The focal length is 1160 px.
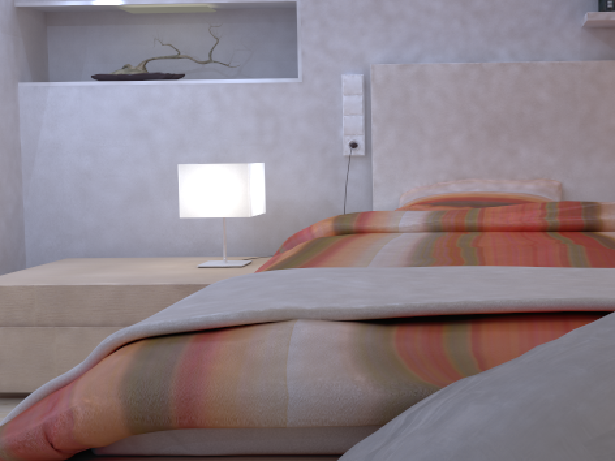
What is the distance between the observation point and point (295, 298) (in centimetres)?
139

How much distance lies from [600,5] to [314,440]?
3008 mm

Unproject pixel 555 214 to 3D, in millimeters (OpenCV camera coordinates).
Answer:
(645, -43, 2961)

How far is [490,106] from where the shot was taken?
3.95 m

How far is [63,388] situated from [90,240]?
120 inches

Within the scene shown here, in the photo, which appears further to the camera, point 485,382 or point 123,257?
point 123,257

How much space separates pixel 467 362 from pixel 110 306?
2243 millimetres

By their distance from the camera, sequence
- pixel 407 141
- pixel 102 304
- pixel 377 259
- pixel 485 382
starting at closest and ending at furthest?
pixel 485 382 → pixel 377 259 → pixel 102 304 → pixel 407 141

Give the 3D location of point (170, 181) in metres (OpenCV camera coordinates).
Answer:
(-0.49, -0.18, 4.25)

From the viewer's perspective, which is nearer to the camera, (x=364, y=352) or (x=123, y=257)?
(x=364, y=352)

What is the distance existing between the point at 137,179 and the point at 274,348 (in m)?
3.07

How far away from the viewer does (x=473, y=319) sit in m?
1.36

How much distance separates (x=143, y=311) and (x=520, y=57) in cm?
163

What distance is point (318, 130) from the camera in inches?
163

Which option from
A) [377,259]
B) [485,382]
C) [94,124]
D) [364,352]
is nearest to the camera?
[485,382]

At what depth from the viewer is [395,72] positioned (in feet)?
13.1

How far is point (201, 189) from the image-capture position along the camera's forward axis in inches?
145

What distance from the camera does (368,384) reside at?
3.94 feet

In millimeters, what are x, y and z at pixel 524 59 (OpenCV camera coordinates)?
(763, -604, 4025)

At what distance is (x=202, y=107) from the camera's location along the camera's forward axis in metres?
4.21

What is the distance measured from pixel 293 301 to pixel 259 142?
2852mm

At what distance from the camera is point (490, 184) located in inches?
154

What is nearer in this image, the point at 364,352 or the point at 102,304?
the point at 364,352
